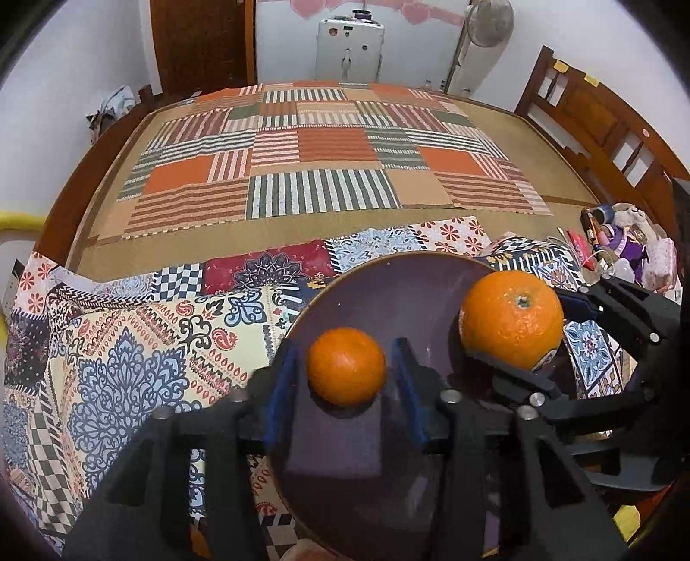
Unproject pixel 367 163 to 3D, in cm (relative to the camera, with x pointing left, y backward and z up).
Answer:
(-4.8, -55.6, 25.6)

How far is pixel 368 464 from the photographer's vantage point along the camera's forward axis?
0.359 feet

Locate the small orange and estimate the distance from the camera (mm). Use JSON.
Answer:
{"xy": [346, 366], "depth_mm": 103}

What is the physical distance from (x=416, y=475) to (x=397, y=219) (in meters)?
0.426

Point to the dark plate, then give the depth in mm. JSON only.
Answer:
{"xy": [388, 285], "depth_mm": 156}

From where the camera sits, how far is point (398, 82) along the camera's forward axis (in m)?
1.550

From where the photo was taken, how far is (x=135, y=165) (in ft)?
1.689

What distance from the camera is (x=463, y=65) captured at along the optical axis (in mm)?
1266

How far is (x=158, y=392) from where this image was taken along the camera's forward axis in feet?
0.406

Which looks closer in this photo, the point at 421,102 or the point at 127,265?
the point at 127,265

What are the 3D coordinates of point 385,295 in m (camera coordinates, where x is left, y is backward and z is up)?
(-0.023, -0.154, -0.010)

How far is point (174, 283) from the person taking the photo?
35.8 cm

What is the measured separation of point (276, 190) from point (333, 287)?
0.401 m

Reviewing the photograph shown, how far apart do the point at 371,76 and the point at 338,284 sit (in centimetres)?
158.2

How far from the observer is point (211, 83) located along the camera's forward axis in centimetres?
164.9

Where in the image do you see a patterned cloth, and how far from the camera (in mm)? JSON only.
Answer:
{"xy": [129, 345], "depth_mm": 135}

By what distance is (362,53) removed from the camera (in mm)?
1063

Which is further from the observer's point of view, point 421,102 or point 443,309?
point 421,102

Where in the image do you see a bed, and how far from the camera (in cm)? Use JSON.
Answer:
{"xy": [327, 164], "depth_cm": 53.9}

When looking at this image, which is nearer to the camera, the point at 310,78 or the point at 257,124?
the point at 257,124
